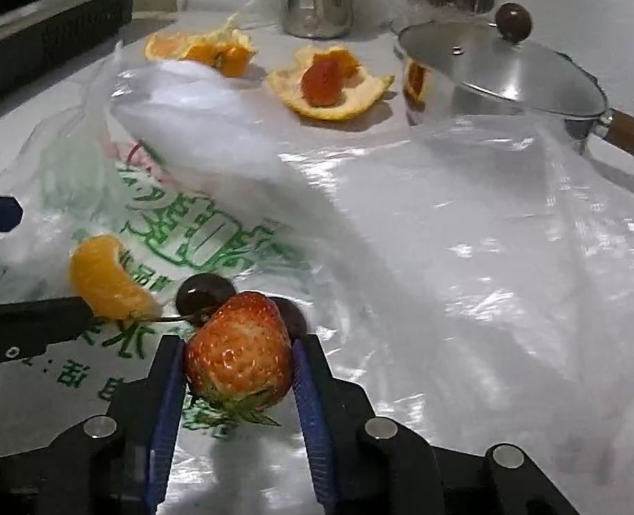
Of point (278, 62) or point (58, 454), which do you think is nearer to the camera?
point (58, 454)

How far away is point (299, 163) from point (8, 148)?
0.966 feet

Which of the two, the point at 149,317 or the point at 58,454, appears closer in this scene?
the point at 58,454

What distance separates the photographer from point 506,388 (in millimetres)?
113

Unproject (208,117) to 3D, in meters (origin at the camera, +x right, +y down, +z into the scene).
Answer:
(-0.040, -0.053, 0.153)

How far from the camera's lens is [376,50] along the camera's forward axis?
0.449 metres

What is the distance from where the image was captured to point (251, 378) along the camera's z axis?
0.109m

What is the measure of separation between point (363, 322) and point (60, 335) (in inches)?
4.35

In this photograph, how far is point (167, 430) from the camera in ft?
0.276

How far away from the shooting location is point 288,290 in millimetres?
192

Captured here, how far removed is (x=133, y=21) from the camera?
1.707ft

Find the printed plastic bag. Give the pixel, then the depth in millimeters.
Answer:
(419, 225), 124 millimeters

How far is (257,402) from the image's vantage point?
0.363ft

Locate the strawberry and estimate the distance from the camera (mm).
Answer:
[239, 351], 111 mm

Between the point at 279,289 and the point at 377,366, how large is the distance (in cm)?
6.1

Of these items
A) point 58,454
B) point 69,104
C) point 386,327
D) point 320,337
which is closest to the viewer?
point 58,454

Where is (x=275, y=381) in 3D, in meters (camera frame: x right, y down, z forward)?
(-0.010, 0.033, 0.112)

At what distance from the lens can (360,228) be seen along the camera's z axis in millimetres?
130

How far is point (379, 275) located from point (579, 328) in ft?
0.213
